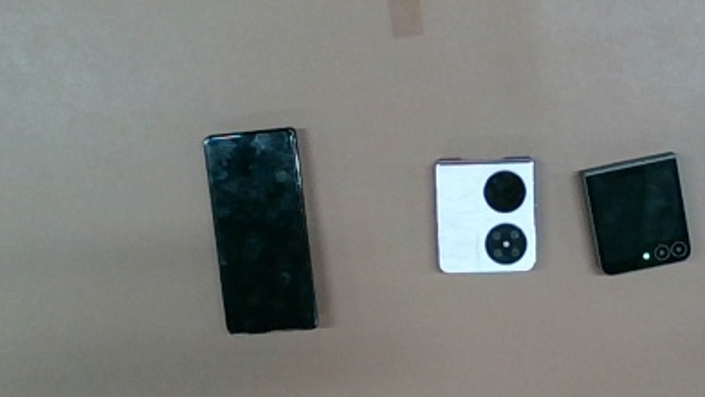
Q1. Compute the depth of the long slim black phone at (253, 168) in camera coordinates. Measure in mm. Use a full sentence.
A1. From the viewpoint of this photo, the long slim black phone at (253, 168) is 531 millimeters away.

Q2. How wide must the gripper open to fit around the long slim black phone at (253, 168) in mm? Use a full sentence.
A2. Measured across, the long slim black phone at (253, 168) comes to 70 millimeters.

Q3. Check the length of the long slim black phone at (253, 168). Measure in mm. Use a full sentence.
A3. Measured along its longest side, the long slim black phone at (253, 168) is about 153 millimeters.

